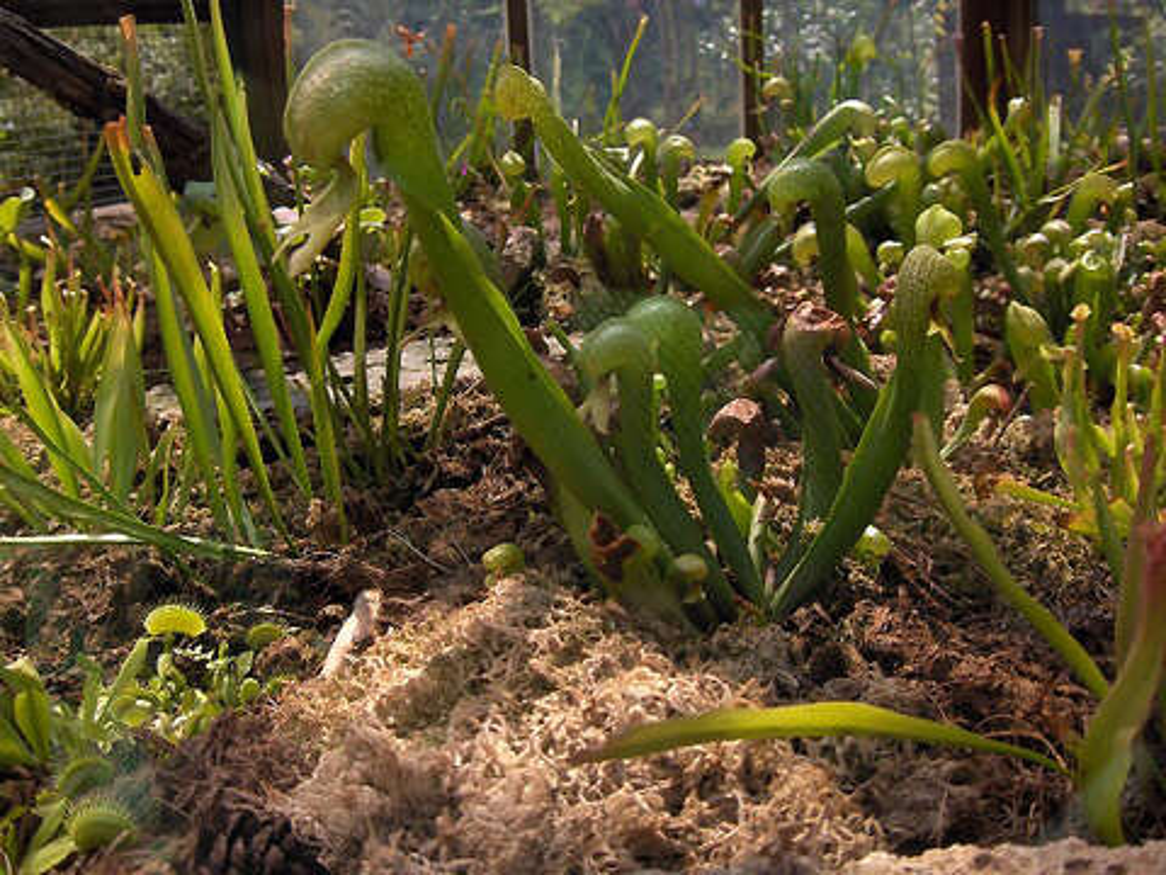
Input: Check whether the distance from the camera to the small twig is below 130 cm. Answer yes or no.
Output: yes
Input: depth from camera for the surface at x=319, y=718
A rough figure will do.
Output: around 62 cm
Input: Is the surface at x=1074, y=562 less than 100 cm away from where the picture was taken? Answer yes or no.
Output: yes
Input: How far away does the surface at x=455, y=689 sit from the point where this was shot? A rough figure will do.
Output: around 62 cm
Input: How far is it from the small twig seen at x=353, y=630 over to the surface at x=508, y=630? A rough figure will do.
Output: around 7 cm
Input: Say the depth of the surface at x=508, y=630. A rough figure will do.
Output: around 64 cm
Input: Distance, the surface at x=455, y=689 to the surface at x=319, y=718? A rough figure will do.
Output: around 4 cm
